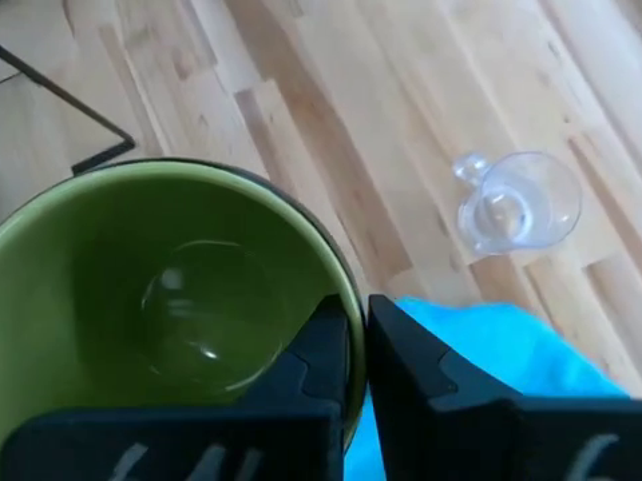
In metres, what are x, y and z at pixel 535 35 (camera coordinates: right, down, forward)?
(0.212, -0.203, 0.427)

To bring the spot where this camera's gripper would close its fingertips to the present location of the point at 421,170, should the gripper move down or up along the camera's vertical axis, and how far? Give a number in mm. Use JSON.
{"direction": "up", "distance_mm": 86}

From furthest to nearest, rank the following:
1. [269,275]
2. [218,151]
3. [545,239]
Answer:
[218,151], [545,239], [269,275]

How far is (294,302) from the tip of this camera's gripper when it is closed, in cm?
3.4

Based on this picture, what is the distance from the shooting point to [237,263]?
0.464ft

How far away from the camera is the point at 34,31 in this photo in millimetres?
472

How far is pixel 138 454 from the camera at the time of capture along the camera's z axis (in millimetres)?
35

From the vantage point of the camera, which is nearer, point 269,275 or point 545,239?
point 269,275

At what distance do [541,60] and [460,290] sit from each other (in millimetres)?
240

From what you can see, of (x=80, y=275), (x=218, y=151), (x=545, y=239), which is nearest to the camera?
(x=80, y=275)

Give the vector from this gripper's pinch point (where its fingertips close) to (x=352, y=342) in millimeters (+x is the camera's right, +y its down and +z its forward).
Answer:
(-3, 2, -20)

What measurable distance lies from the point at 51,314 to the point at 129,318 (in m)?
0.027

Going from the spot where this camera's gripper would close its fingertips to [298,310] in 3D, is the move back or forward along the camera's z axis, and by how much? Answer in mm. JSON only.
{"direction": "forward", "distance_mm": 29}

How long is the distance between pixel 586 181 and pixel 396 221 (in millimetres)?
179

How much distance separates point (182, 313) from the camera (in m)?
0.143

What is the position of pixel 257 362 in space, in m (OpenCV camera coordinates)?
(-0.021, 0.040, 0.143)

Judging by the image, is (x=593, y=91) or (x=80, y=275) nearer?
(x=80, y=275)

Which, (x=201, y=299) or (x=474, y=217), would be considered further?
(x=474, y=217)

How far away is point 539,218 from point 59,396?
39.9 cm

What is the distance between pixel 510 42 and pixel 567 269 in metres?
0.228

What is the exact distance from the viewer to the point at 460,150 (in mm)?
415

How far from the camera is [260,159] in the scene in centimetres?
42.9

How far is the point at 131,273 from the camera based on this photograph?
0.440 feet

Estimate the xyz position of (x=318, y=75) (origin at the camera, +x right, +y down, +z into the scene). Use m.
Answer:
(-0.002, -0.167, 0.438)

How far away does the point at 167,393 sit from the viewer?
13.8 cm

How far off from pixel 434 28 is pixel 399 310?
42.3 cm

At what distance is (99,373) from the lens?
126mm
